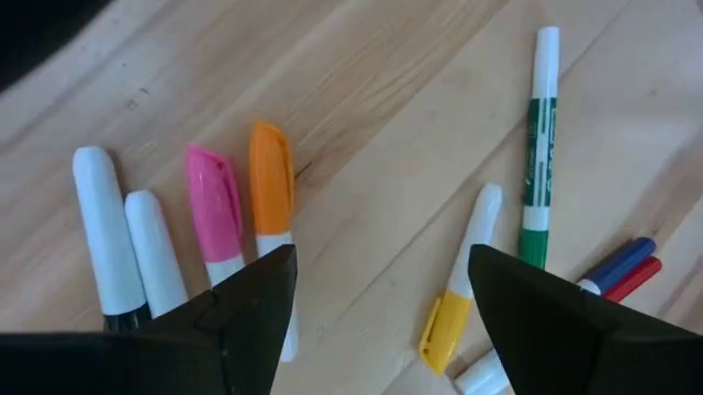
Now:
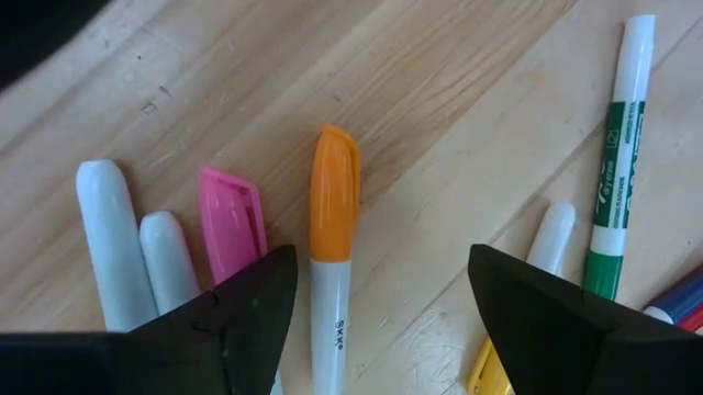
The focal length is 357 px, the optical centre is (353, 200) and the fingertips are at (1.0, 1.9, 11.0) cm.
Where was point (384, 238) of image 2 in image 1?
[335, 215]
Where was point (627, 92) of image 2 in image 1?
[541, 90]
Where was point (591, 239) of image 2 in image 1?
[522, 217]
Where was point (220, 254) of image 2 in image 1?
[204, 219]
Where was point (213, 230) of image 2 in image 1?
[198, 198]
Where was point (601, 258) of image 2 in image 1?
[530, 233]
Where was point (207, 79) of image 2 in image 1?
[179, 82]
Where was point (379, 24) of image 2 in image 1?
[323, 37]
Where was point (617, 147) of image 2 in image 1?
[536, 137]
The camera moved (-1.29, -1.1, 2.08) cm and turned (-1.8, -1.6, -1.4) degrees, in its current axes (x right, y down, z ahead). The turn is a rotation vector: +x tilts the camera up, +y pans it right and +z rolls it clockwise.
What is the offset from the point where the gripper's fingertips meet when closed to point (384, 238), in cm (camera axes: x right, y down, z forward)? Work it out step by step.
Match in image 1: (335, 215)
Lens distortion: small
Without the rotation = (335, 215) rotated by (1.8, 1.6, 1.4) degrees = (345, 203)
Shift in x = 345 - 384 = -39 px
Pixels from centre = 345 - 353 = -8 px
Depth = (focal length * move right - pixels from centre * move ahead) / shift = (357 * (-1.29) - (-8) * 2.08) / (-39) = (-460.53 - (-16.64)) / (-39) = -443.89 / (-39) = 11.4 cm
Right of the camera = (x - centre x) * depth / focal length = (384 - 353) * 11.4 / 357 = 1.0 cm
Down from the camera = (y - centre y) * depth / focal length = (238 - 200) * 11.4 / 357 = 1.2 cm
From the fingertips = (right, down, depth) - fingertips = (1.0, 1.2, 11.4) - (1.0, 1.9, 11.0) = (0.0, -0.7, 0.4) cm
Would closing now pinch that exact spot? maybe
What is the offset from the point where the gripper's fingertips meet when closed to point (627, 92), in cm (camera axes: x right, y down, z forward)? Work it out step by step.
Match in image 1: (541, 90)
Lens distortion: small
Without the rotation = (541, 90) rotated by (1.8, 1.6, 1.4) degrees = (559, 81)
Shift in x = 559 - 627 = -68 px
Pixels from centre = 559 - 353 = 206 px
Depth = (focal length * move right - pixels from centre * move ahead) / shift = (357 * (-1.29) - 206 * 2.08) / (-68) = (-460.53 - 428.48) / (-68) = -889.01 / (-68) = 13.1 cm
Right of the camera: about 10.2 cm
Down from the camera: about -4.0 cm
From the fingertips = (right, down, depth) - fingertips = (10.2, -4.0, 13.1) - (1.0, 1.9, 11.0) = (9.2, -5.9, 2.1) cm
Would closing now pinch that exact spot? no
